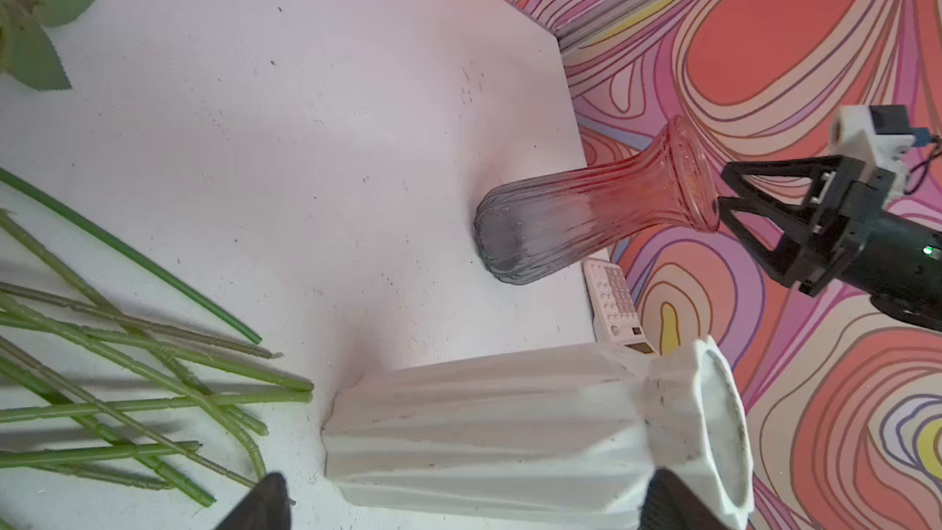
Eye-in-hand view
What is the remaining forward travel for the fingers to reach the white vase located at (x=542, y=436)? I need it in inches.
Approximately 3.6 in.

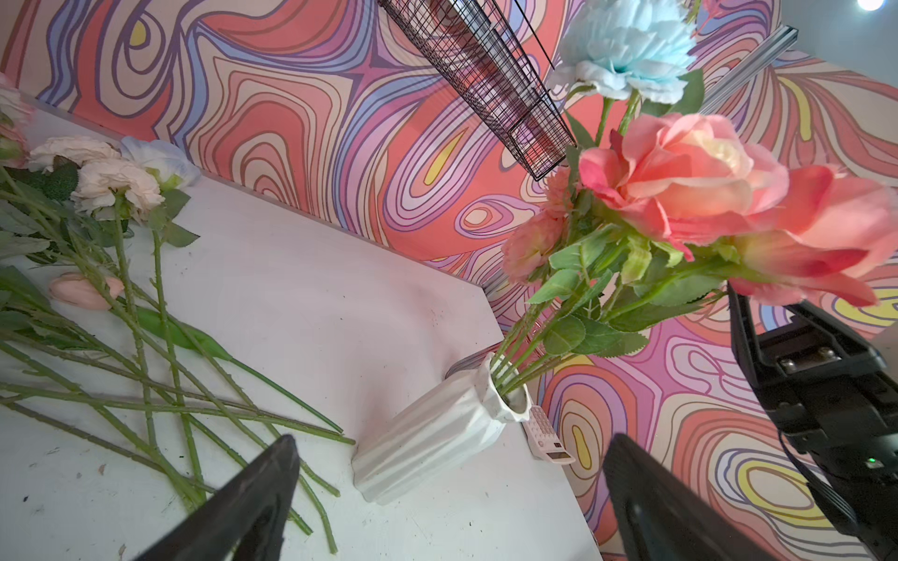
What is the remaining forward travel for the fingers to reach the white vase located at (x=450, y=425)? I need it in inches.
Approximately 6.5 in.

